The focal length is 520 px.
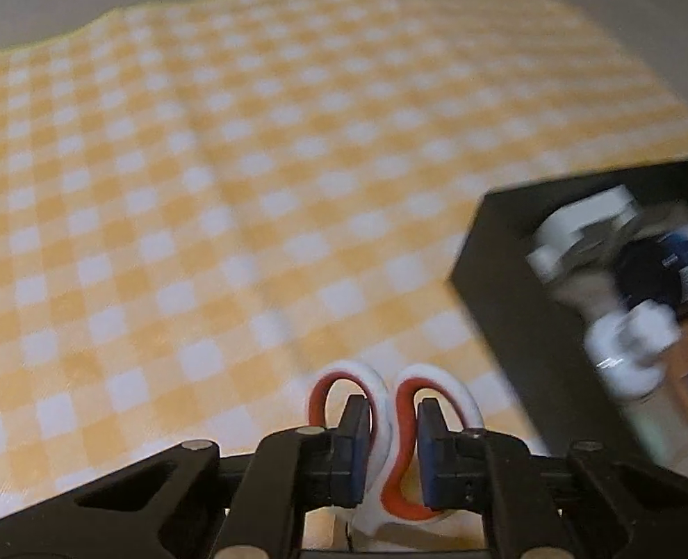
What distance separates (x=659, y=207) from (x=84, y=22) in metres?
0.579

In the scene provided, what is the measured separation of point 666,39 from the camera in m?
0.602

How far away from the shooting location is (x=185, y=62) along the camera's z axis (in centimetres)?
41.8

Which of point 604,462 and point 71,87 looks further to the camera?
point 71,87

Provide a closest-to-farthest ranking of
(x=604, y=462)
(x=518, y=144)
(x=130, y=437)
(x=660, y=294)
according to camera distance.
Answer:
(x=604, y=462) < (x=130, y=437) < (x=660, y=294) < (x=518, y=144)

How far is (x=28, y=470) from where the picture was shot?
206 mm

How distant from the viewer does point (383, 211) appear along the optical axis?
1.080ft

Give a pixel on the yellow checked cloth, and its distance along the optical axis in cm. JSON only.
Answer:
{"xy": [132, 212], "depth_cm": 31.1}

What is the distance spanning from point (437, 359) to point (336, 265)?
8.0 cm

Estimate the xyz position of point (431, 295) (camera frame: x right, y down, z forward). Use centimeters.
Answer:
(5.0, 0.9, 29.4)

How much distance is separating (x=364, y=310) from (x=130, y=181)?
0.182 meters

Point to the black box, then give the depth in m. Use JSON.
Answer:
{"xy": [507, 295], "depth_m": 0.246}

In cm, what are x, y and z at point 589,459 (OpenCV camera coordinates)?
(4.5, 3.3, 8.4)

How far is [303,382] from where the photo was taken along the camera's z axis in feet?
0.840

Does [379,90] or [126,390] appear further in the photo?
[379,90]

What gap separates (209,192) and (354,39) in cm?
23.3

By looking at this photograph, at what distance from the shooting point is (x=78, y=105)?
37.4 cm

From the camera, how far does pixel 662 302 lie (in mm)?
271

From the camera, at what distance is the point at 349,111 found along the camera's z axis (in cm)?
38.8
